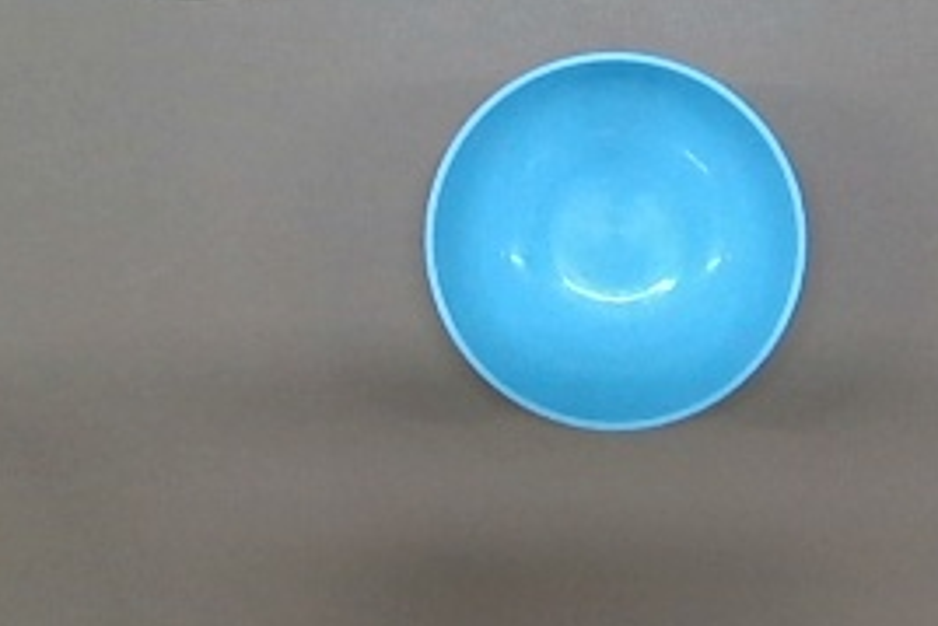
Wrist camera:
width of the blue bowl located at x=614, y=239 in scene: 138 millimetres
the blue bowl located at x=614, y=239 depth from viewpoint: 531 millimetres
